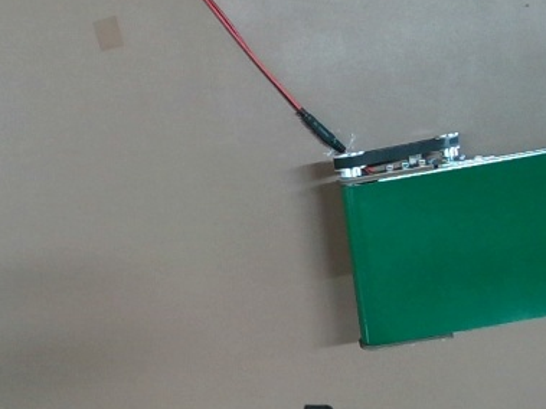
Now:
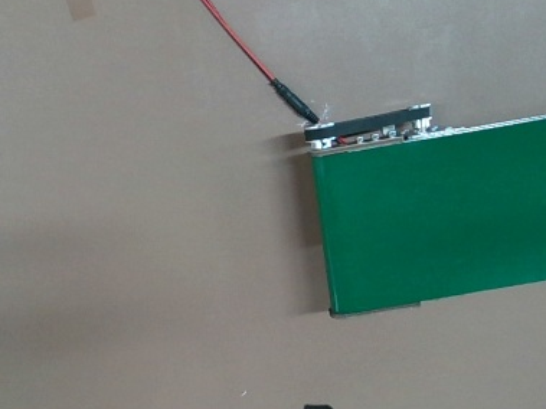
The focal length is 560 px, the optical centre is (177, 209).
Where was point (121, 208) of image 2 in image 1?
[147, 237]
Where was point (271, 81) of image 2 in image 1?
[298, 110]
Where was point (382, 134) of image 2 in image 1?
[411, 163]
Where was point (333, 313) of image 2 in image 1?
[364, 344]
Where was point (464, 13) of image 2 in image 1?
[488, 45]
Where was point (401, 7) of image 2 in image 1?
[426, 39]
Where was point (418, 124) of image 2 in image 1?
[446, 153]
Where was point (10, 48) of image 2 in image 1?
[39, 77]
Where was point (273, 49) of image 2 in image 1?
[299, 79]
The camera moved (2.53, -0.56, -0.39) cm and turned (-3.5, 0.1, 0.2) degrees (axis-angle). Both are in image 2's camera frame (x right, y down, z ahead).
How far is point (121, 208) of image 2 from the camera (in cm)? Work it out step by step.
Same point in image 1: (147, 237)
Lens distortion: small
With the camera's turn undone = (147, 237) rotated by (3.5, -0.1, -0.2) degrees = (146, 203)
Disparity in x = 146 - 121 = 25 px
Pixels from centre = 146 - 177 = -31 px
Depth = (focal length * move right - pixels from centre * move ahead) / disparity = (560 * 2.53 - (-31) * (-0.39)) / 25 = (1416.8 - 12.09) / 25 = 1404.71 / 25 = 56.2 cm
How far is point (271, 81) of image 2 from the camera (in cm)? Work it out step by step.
Same point in image 1: (298, 110)
Lens distortion: small
With the camera's turn undone = (298, 110) rotated by (3.5, -0.1, -0.2) degrees = (298, 74)
Disparity in x = 298 - 271 = 27 px
Pixels from centre = 298 - 177 = 121 px
Depth = (focal length * move right - pixels from centre * move ahead) / disparity = (560 * 2.53 - 121 * (-0.39)) / 27 = (1416.8 - (-47.19)) / 27 = 1463.99 / 27 = 54.2 cm
